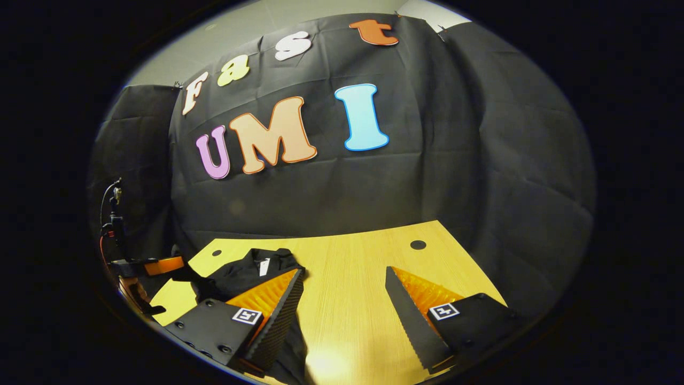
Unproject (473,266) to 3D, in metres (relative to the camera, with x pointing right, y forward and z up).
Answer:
(0.366, 0.350, -0.174)

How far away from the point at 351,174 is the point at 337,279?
435mm

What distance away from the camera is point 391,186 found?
26.03 inches

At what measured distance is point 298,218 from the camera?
77.6 cm

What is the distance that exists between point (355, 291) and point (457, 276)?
10.49 inches

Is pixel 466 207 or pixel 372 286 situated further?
pixel 466 207

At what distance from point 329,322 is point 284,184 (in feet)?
2.03

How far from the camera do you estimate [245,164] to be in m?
0.72

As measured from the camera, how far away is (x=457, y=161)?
0.58 meters

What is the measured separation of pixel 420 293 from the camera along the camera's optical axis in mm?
96

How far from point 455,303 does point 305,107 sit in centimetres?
76.9

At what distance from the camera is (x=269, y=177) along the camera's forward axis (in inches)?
28.70

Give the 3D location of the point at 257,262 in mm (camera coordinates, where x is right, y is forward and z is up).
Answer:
(-295, 569, -221)

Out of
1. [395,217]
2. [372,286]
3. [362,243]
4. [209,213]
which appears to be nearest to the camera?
[372,286]

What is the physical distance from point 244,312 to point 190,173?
1.18 metres

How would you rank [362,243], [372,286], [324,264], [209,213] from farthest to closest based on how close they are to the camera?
[209,213]
[362,243]
[324,264]
[372,286]

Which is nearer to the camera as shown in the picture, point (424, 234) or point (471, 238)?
point (424, 234)

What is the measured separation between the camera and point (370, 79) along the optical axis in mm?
510

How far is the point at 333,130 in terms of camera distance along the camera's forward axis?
2.036 feet

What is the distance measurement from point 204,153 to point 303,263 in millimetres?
867

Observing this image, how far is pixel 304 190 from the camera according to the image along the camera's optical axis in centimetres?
72.5

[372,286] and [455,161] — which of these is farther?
[455,161]

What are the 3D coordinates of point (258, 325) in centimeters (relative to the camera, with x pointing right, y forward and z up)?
(-4.1, 6.4, -6.7)
